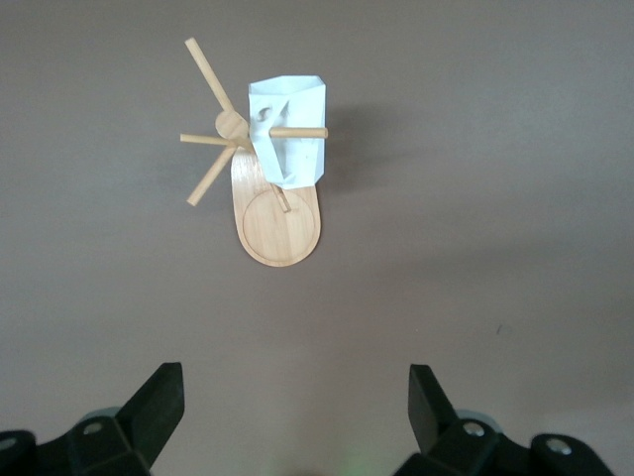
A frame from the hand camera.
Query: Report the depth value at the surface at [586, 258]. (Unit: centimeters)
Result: 65.2
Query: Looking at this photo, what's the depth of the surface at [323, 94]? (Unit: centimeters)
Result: 38.7
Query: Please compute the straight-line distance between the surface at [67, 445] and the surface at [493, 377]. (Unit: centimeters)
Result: 72.1
